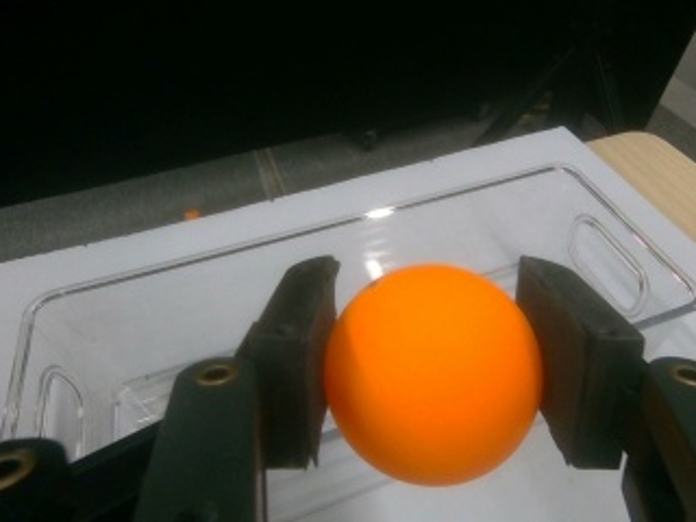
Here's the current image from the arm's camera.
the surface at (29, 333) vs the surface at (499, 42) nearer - The surface at (29, 333)
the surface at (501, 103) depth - 147.9 cm
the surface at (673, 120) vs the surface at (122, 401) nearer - The surface at (122, 401)
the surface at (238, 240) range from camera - 32.3 cm
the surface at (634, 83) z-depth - 116.9 cm
